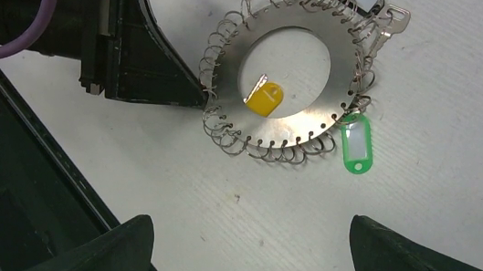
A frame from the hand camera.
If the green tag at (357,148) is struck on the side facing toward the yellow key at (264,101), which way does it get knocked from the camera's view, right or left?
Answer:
Right
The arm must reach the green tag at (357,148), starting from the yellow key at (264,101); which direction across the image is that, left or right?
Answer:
Right
